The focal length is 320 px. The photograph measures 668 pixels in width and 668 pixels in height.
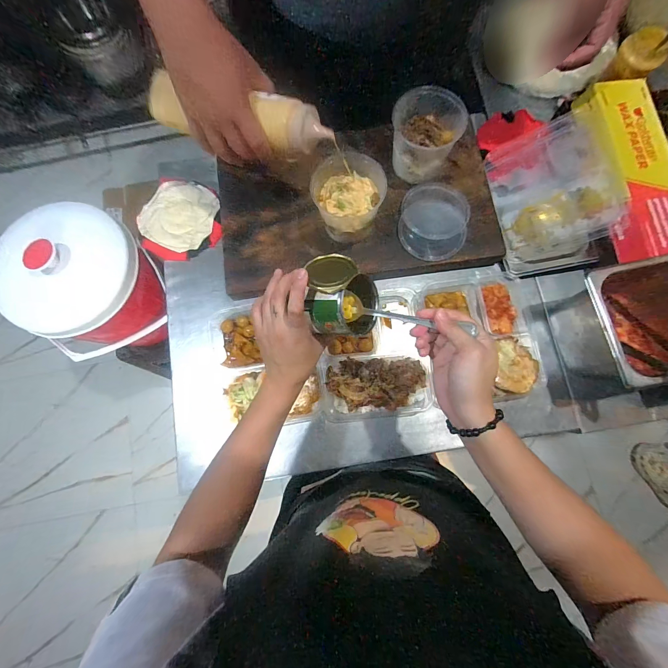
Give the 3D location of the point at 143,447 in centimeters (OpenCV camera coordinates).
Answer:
(-82.0, 48.9, 140.0)

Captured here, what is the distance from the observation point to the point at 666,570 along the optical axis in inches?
51.46

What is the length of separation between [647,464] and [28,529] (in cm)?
247.1

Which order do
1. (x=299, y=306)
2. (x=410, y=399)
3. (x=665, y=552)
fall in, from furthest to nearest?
(x=665, y=552) → (x=410, y=399) → (x=299, y=306)

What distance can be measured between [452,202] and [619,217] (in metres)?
0.261

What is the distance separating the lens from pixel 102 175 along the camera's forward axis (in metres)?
1.695

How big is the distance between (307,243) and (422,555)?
0.497 m

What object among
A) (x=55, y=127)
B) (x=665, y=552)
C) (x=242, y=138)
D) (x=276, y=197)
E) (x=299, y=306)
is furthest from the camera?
(x=55, y=127)

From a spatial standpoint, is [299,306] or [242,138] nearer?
[299,306]

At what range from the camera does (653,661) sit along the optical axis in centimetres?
21.9

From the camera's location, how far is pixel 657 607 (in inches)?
10.10

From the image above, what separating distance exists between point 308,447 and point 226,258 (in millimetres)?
369

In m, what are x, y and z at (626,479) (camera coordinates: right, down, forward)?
(1.160, 0.580, 1.288)

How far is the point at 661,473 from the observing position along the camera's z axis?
48.28 inches

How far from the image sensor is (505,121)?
655 mm

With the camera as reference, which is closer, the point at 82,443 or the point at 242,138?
the point at 242,138

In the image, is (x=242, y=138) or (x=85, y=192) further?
(x=85, y=192)

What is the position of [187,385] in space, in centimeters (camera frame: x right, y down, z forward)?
(-26.9, 9.4, 59.5)

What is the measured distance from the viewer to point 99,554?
1.324 metres

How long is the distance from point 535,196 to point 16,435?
2.073 metres

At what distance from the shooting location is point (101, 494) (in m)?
1.364

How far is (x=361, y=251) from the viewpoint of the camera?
59.5 cm

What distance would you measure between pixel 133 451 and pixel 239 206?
127.1cm
